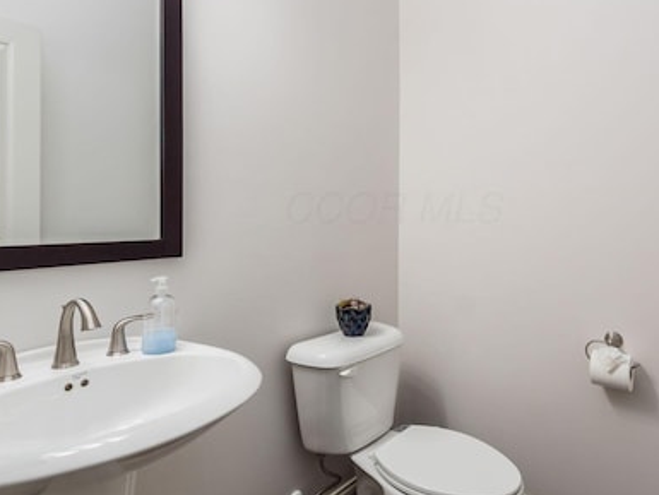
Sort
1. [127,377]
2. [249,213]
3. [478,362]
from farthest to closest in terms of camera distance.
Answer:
1. [478,362]
2. [249,213]
3. [127,377]

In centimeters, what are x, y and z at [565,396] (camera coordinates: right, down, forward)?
(80, 50, 151)

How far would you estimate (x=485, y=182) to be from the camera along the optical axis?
1652 mm

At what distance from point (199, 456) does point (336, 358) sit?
430 millimetres

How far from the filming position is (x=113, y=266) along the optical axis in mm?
1175

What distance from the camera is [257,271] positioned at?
4.75ft

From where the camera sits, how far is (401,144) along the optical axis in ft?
6.25

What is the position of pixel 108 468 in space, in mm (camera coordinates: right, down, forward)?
(-301, 305, 732)

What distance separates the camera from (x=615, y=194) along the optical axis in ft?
4.42

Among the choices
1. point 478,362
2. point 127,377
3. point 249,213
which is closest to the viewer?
point 127,377

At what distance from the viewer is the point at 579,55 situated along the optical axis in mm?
1378

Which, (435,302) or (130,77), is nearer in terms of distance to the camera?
(130,77)

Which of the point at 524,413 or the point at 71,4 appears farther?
the point at 524,413

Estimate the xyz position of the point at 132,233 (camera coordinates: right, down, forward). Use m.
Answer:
(-0.46, -0.04, 1.19)

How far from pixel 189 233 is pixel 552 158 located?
117cm

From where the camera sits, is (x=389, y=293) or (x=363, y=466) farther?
(x=389, y=293)

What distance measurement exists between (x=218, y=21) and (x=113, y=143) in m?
0.45

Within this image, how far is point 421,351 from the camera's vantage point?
1.91 metres

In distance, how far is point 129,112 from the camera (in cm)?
118

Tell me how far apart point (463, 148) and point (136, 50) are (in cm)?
112

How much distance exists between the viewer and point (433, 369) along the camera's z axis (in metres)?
1.87

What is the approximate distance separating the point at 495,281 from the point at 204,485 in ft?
3.62

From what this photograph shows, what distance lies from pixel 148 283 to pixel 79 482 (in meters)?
0.55
